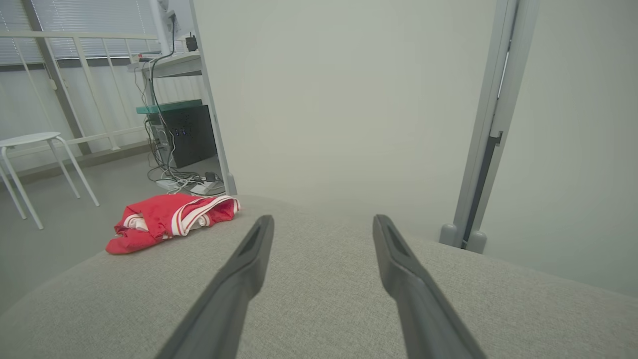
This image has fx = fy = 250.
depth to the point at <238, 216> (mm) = 525
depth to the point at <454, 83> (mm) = 558
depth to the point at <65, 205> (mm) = 1566
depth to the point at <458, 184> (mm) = 639
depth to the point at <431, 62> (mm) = 566
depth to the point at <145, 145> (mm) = 2777
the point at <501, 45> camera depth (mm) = 487
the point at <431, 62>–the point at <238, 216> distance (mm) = 563
